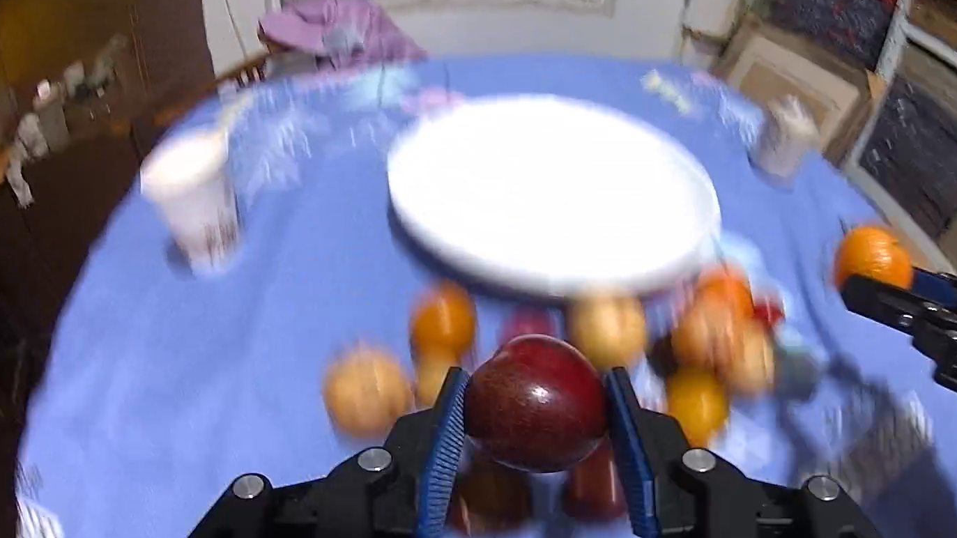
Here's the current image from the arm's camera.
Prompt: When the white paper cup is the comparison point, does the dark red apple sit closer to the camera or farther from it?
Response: closer

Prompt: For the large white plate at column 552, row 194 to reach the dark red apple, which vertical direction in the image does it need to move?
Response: down

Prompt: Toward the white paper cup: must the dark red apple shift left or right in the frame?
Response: left

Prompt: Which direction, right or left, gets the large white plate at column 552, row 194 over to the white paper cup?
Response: left

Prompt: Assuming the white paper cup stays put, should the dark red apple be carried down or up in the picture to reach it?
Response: up

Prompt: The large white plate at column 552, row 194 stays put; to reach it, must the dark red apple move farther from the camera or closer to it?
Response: farther

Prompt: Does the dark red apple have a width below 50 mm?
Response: yes

